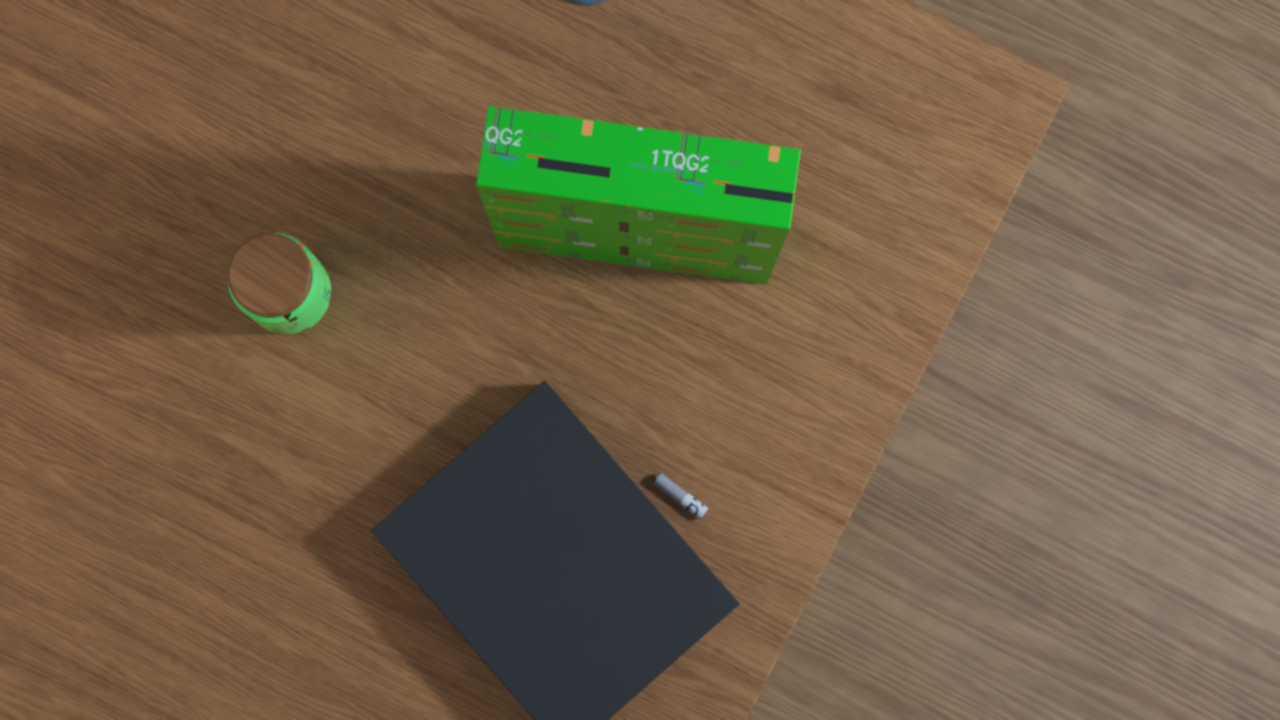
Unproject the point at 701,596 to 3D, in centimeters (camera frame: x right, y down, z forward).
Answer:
(4.5, 17.2, 194.2)

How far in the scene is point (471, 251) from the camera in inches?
78.86

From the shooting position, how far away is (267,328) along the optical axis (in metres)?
1.974

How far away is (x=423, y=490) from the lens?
6.394 feet

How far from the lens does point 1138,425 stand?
8.927 feet

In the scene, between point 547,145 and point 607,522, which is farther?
point 607,522

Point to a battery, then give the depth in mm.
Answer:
(680, 496), 1976 mm

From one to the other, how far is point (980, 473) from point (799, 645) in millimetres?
254

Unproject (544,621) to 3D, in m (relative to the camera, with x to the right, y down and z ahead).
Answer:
(-0.070, 0.190, 1.940)

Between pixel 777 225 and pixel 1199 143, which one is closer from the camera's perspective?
pixel 777 225

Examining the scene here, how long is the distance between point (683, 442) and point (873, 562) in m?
0.760

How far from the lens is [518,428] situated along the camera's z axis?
6.408 ft

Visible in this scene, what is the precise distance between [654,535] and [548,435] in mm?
107

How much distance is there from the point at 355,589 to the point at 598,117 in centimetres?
39.8

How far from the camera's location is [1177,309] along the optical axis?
2.732 m

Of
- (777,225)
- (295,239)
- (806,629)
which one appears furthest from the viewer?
(806,629)

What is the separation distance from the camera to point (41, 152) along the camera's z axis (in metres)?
2.009

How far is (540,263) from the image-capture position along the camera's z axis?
200.2 centimetres
